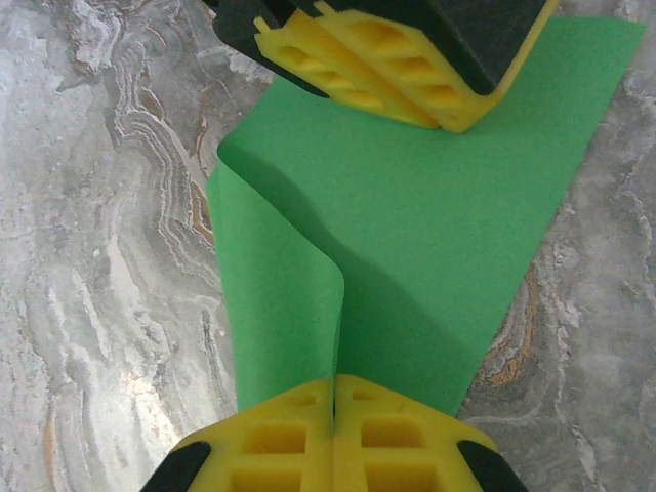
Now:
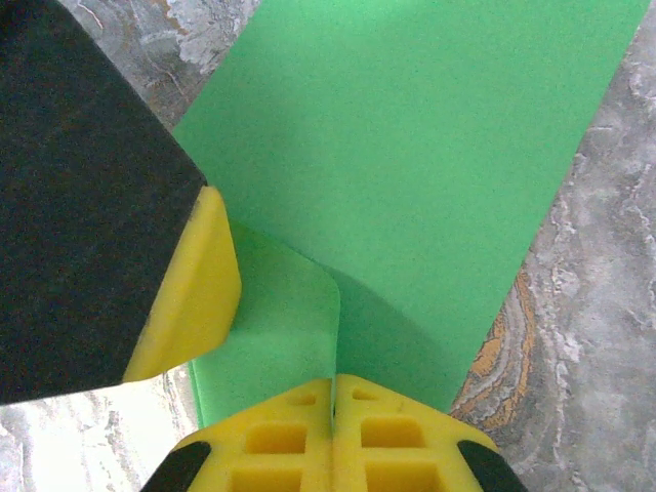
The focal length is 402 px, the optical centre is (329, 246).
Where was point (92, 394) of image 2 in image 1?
[143, 348]
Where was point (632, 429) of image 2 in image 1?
[629, 388]
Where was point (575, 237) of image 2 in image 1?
[574, 217]
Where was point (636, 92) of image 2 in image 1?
[629, 93]
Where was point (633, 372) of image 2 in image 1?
[629, 337]
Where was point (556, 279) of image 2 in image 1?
[557, 254]
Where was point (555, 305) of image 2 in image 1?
[556, 277]
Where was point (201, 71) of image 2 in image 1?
[247, 79]
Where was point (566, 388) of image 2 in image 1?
[566, 350]
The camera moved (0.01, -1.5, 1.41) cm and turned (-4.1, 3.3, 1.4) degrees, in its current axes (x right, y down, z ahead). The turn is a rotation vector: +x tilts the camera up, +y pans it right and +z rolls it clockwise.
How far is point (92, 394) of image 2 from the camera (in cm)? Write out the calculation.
Match in image 1: (143, 348)
Lens distortion: small
With the camera's turn undone = (143, 348) rotated by (4.1, -3.3, -1.4) degrees = (120, 325)
Disparity in y = 325 - 394 = -69 px
Pixels from centre = 325 - 246 = 79 px
Depth = (focal length * move down - pixels from centre * move ahead) / disparity = (402 * (-1.5) - 79 * 1.41) / (-69) = (-603 - 111.39) / (-69) = -714.39 / (-69) = 10.4 cm
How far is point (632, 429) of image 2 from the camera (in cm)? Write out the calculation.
Match in image 1: (629, 388)
Lens distortion: small
With the camera's turn undone = (629, 388) rotated by (4.1, -3.3, -1.4) degrees = (591, 345)
Disparity in y = 345 - 429 = -84 px
Pixels from centre = 345 - 246 = 99 px
Depth = (focal length * move down - pixels from centre * move ahead) / disparity = (402 * (-1.5) - 99 * 1.41) / (-84) = (-603 - 139.59) / (-84) = -742.59 / (-84) = 8.8 cm
